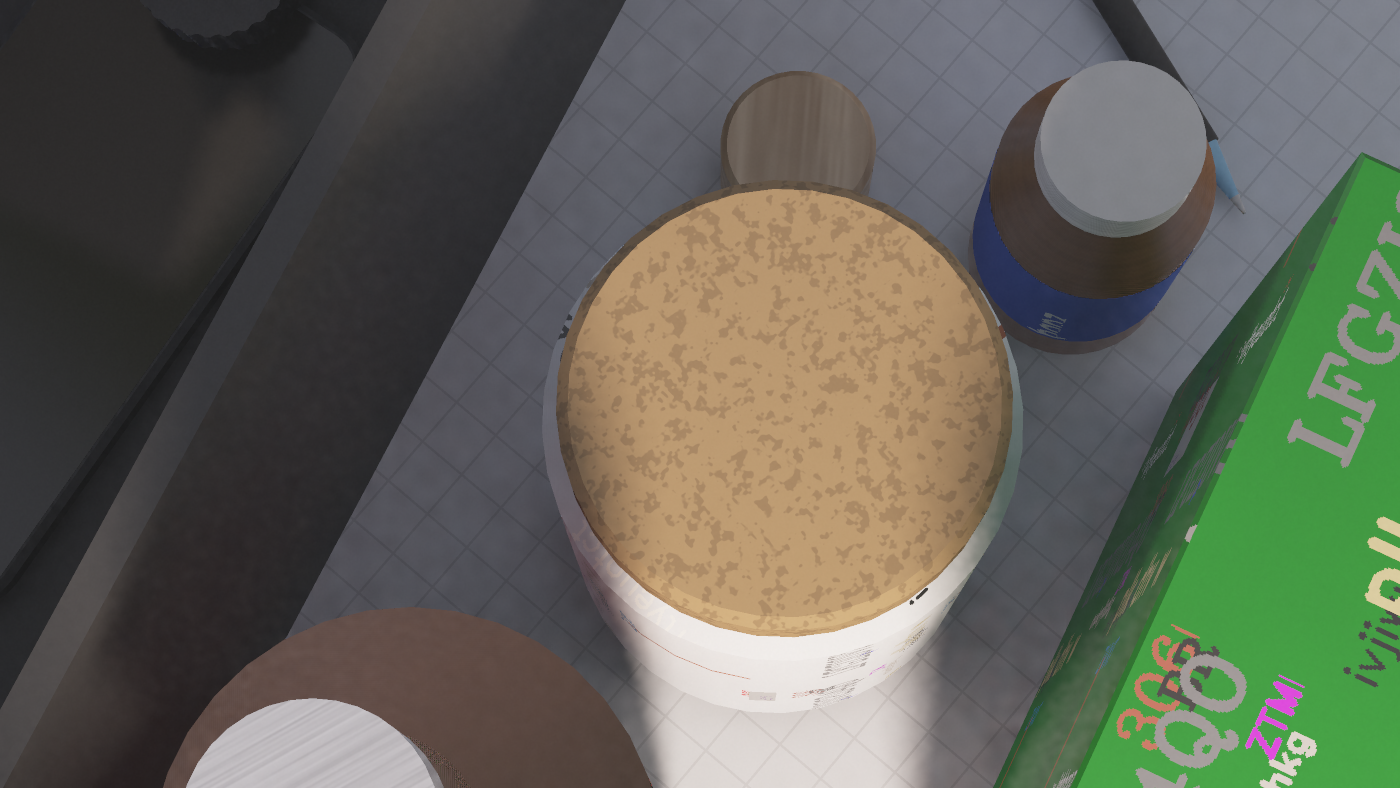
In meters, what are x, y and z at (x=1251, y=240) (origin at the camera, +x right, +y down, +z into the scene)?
(0.116, -0.032, 0.696)

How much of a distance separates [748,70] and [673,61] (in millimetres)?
16

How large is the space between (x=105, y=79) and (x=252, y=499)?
144mm

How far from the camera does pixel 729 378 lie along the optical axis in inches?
21.59

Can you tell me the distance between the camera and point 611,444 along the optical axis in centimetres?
54.7

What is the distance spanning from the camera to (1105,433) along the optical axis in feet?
2.261

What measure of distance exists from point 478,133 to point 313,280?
0.083 metres

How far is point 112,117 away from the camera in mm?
691

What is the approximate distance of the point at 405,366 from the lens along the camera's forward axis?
0.665m

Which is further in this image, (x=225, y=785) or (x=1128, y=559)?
(x=1128, y=559)

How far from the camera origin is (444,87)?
572 mm

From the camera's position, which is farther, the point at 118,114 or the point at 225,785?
the point at 118,114

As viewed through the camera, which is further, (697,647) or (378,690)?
(697,647)

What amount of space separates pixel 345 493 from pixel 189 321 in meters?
0.051

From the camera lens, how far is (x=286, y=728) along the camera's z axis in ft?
1.245

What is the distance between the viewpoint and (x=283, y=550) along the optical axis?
0.635 metres

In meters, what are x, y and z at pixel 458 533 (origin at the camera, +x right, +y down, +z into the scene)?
(-0.050, 0.029, 0.687)
